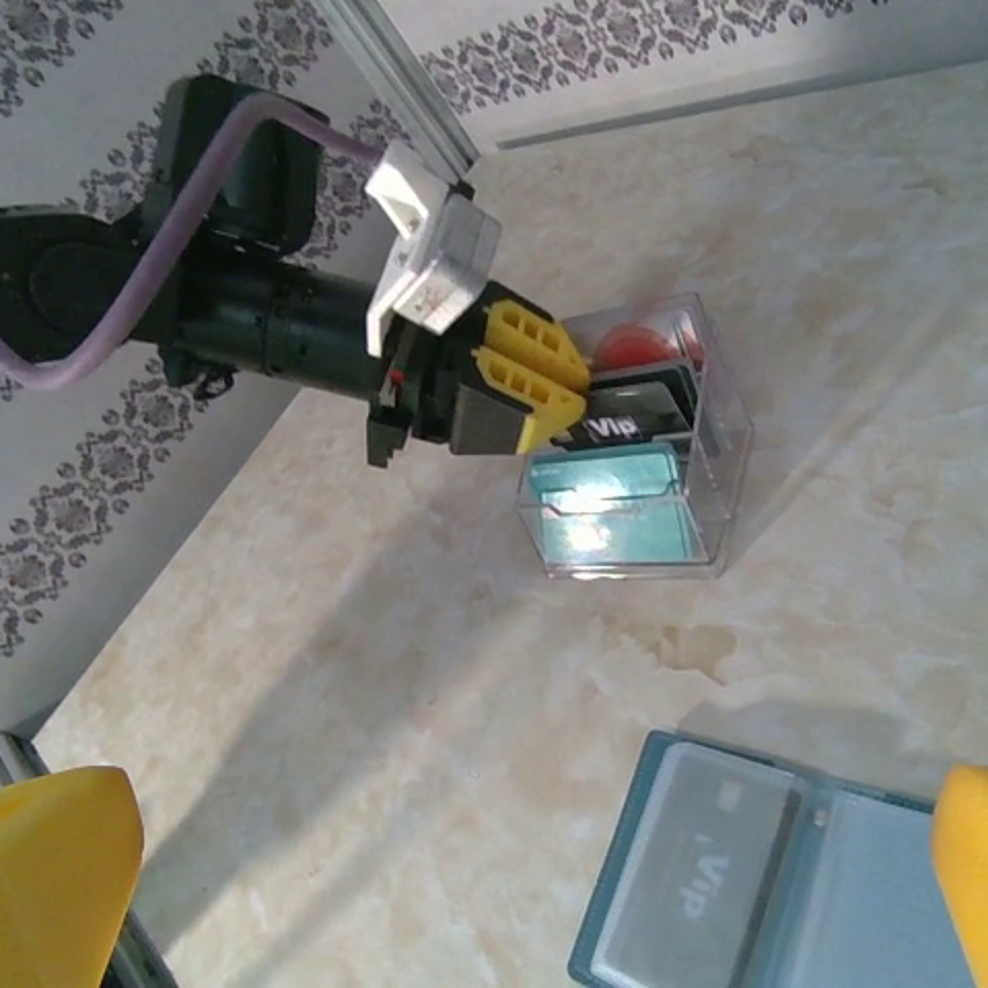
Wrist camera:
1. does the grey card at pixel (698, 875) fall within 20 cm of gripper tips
no
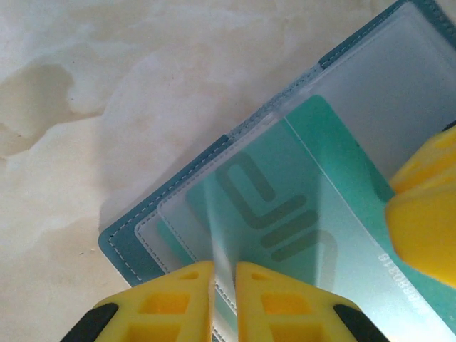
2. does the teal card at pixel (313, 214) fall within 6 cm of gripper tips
yes
